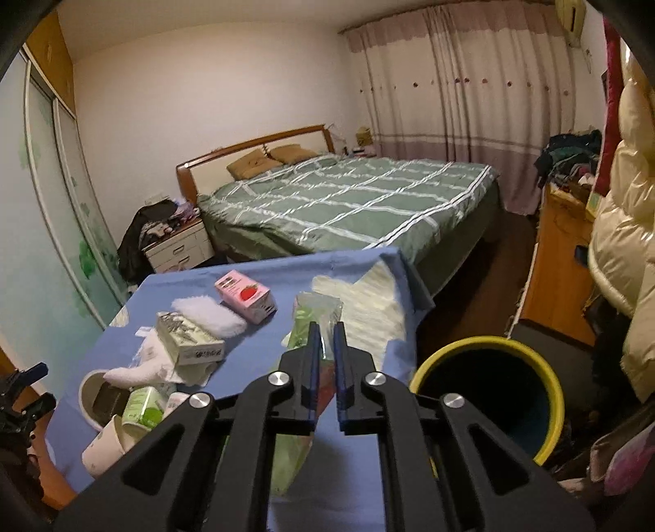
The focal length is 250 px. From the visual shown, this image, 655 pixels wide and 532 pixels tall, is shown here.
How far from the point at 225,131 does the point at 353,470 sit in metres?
2.797

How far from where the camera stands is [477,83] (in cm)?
174.8

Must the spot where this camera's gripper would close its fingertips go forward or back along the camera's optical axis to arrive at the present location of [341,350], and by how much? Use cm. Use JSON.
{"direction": "back", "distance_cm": 3.2}

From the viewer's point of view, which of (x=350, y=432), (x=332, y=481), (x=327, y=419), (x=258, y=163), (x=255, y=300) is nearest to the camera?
(x=350, y=432)

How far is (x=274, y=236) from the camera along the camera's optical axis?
1.188 meters

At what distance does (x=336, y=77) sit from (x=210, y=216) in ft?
8.533

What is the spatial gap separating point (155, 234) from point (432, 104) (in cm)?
317.4

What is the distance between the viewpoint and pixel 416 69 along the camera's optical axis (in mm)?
2139

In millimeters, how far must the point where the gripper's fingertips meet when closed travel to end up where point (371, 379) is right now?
52

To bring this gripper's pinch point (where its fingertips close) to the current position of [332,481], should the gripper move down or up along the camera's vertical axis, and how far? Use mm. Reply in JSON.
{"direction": "down", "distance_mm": 160}

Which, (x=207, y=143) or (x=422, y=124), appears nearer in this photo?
(x=207, y=143)

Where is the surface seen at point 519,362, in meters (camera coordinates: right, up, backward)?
(0.297, -0.143, -0.278)

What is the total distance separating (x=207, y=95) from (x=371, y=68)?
212.2 centimetres

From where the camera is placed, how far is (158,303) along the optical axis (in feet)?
1.572

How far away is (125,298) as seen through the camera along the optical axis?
5.091 feet

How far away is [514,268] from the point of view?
4.903 ft

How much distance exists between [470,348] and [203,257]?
7.263 feet

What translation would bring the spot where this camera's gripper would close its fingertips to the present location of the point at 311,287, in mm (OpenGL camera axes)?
(-24, 3, -306)

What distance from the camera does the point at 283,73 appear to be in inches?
91.06

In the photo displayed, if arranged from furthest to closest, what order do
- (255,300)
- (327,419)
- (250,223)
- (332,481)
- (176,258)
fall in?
1. (176,258)
2. (250,223)
3. (255,300)
4. (327,419)
5. (332,481)

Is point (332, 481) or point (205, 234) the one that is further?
point (205, 234)

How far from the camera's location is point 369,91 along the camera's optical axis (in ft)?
9.077

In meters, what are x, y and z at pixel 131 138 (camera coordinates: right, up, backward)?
(-1.810, 1.223, -1.603)

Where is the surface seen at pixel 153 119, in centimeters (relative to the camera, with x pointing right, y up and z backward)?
(-164.0, 143.3, -167.6)

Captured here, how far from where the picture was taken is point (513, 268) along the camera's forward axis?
1.496 m

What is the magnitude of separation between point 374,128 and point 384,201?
7.930 ft
